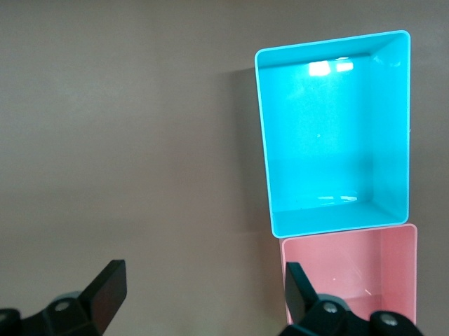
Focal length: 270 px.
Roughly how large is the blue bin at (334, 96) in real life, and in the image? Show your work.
Physical span ≈ 32.2 cm
Opposite edges: (331, 40), (350, 229)
Span in pixels = sqrt((350 - 331)^2 + (229 - 40)^2) = 190 px
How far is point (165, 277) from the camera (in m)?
0.614
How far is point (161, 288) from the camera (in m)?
0.620
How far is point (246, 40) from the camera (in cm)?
51.4
